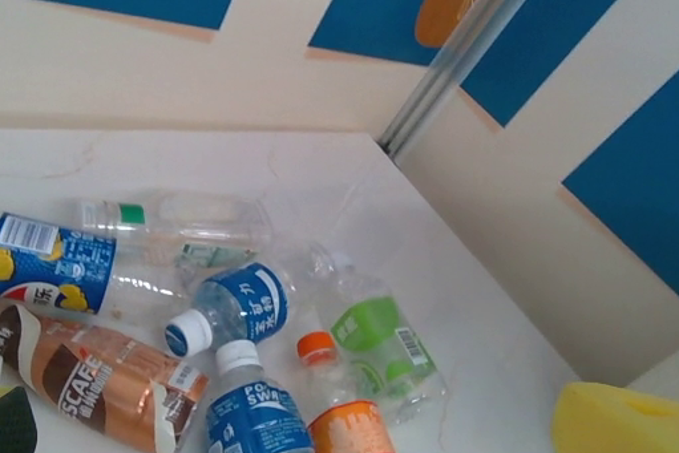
Input: Between the lemon bottle at (x=56, y=265) and the green bottle at (x=384, y=347), which object is the closer one to the gripper's fingertips?
A: the lemon bottle
B: the green bottle
Output: A
Input: In the wrist camera image, which vertical direction is the orange bottle at (x=348, y=437) from the lemon bottle at (x=56, y=265)? Choose down or up.
A: up
B: down
Output: B
Input: In the photo, does the blue bottle at (x=255, y=424) sit to the right or to the left of the fingertips?
A: right
B: left
Output: B
Input: Which way along the left-right axis of the frame is the brown bottle at (x=109, y=384) from the hand?
A: right
B: left
Output: B
